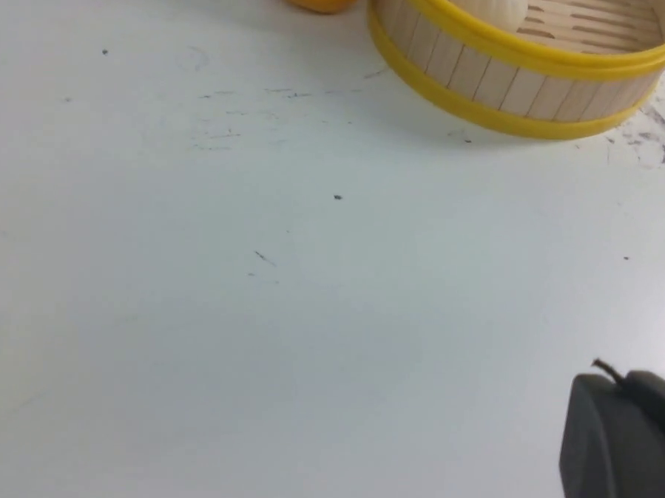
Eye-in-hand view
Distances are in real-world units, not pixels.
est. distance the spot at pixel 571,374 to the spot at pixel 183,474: 199 mm.
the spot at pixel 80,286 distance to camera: 333 mm.
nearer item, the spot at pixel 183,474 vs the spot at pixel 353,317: The spot at pixel 183,474.
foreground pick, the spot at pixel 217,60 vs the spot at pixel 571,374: The spot at pixel 571,374.
